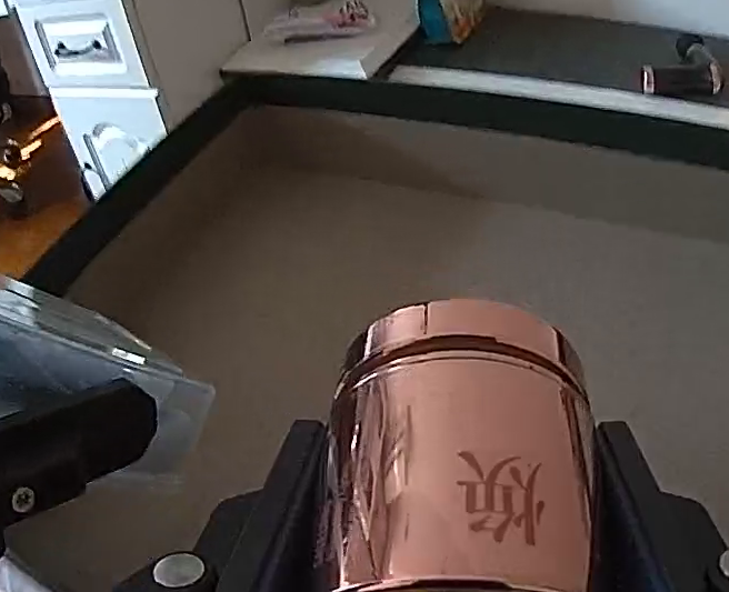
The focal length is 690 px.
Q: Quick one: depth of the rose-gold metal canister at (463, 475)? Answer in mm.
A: ~82mm.
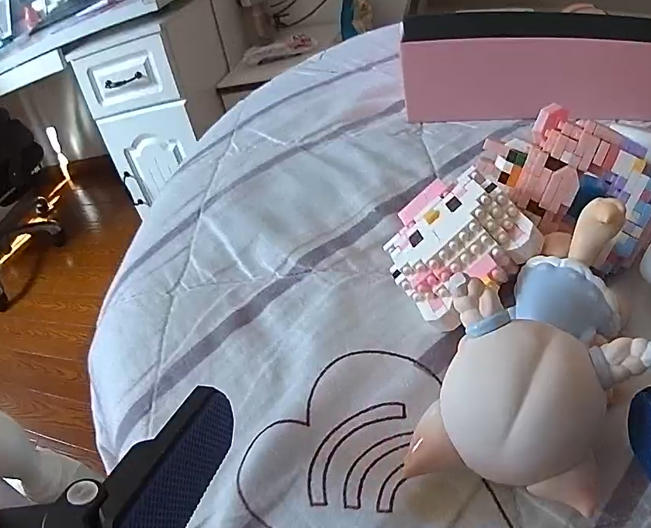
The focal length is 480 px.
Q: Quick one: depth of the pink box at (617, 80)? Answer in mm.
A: ~200mm.
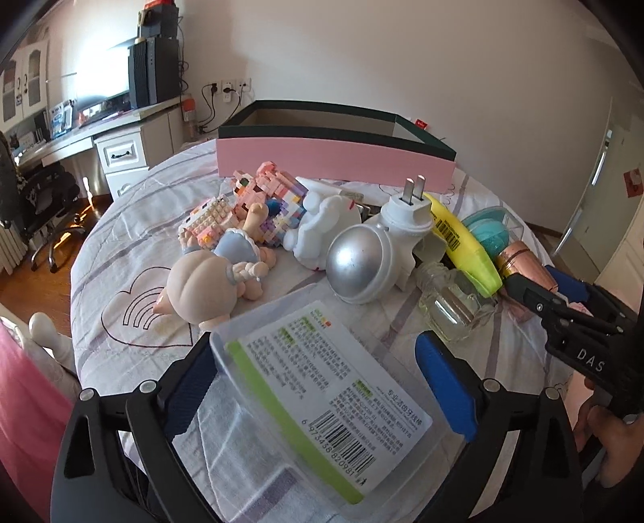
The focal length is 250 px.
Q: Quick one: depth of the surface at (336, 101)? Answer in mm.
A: ~1195mm.
